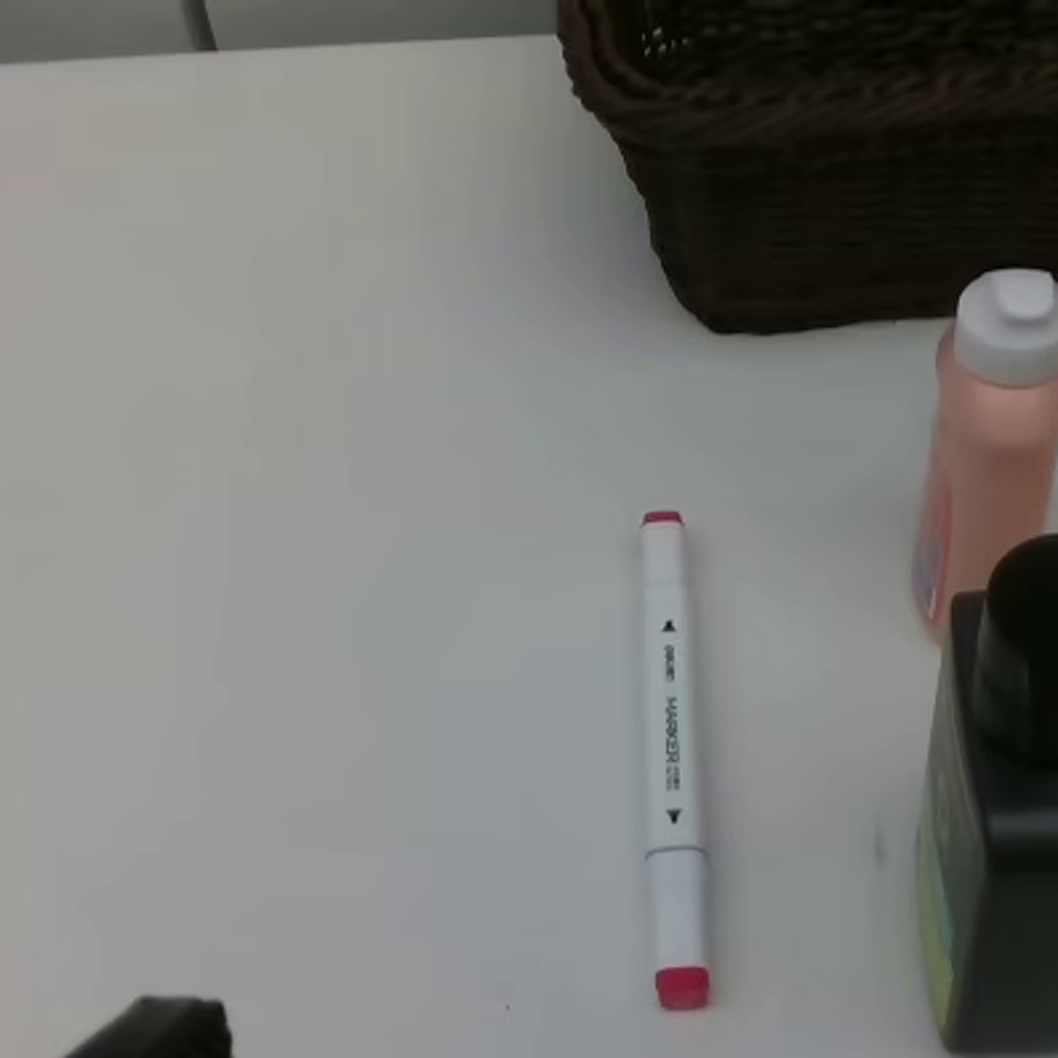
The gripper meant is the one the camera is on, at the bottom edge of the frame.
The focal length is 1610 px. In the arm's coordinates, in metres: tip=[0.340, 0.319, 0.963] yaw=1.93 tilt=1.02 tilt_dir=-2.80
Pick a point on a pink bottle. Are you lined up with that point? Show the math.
Pink bottle: at (998, 441)
Spot straight below the gripper: below the image
Error right in the image ≈ 0.074 m
Error up in the image ≈ 0.216 m
Image right, in the arm's axes = (cos(yaw), sin(yaw)) = (cos(1.93), sin(1.93)) = (-0.352, 0.936)
Image up, in the arm's axes = (-sin(yaw), cos(yaw)) = (-0.936, -0.352)
Move = error right × image right + error up × image up = 0.074 × (-0.352, 0.936) + 0.216 × (-0.936, -0.352) = (-0.228, -0.007) m
Goal = tip + move = (0.340, 0.319) + (-0.228, -0.007) = (0.112, 0.312) m
Distance to move = √((-0.228)² + (-0.007)²) = 0.228 m
Lined up (within 0.02 m)? 0.228 ≥ 0.02, so no
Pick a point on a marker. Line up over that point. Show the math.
Marker: at (672, 758)
Spot straight below the gripper: below the image
Error right in the image ≈ -0.003 m
Error up in the image ≈ 0.170 m
Image right, in the arm's axes = (cos(yaw), sin(yaw)) = (cos(1.93), sin(1.93)) = (-0.352, 0.936)
Image up, in the arm's axes = (-sin(yaw), cos(yaw)) = (-0.936, -0.352)
Move = error right × image right + error up × image up = -0.003 × (-0.352, 0.936) + 0.170 × (-0.936, -0.352) = (-0.158, -0.063) m
Goal = tip + move = (0.340, 0.319) + (-0.158, -0.063) = (0.182, 0.256) m
Distance to move = √((-0.158)² + (-0.063)²) = 0.170 m
Lined up already (within 0.02 m)? 0.170 ≥ 0.02, so no
